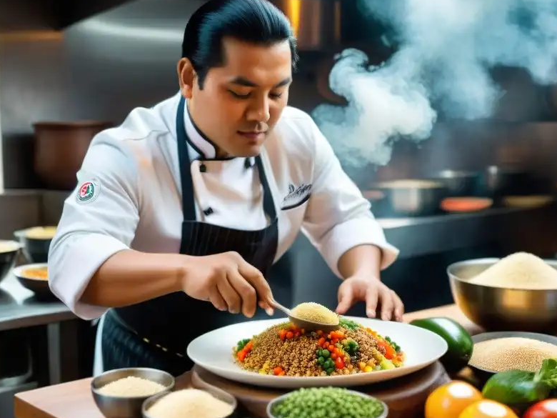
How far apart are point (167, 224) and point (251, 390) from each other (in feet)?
2.37

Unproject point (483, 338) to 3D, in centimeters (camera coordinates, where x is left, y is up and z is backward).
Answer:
(-48, -30, -187)

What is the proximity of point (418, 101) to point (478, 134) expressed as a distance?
1019mm

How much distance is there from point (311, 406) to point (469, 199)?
3969 mm

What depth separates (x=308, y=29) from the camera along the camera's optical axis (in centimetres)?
458

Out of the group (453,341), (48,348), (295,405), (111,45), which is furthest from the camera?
(111,45)

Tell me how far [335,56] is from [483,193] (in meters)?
1.35

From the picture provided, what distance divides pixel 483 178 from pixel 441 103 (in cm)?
56

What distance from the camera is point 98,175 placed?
1.93m

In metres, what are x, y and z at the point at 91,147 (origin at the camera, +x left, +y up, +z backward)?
(0.49, 0.16, -2.08)

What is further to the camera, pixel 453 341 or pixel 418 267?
pixel 418 267

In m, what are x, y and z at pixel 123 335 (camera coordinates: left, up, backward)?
(0.43, -0.35, -2.20)

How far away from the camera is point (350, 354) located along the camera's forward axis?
1546 mm

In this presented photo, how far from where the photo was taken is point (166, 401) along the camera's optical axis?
1.32 metres

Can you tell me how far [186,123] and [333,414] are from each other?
3.52 feet

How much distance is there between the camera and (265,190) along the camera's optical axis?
2237 mm

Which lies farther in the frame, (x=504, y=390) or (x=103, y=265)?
(x=103, y=265)

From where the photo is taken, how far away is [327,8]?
4.67 meters

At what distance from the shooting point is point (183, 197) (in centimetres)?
207

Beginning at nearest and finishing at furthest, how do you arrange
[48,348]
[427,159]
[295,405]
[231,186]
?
1. [295,405]
2. [231,186]
3. [48,348]
4. [427,159]

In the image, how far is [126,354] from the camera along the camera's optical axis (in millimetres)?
2152

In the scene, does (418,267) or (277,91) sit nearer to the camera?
(277,91)

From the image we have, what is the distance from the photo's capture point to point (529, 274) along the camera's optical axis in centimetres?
205
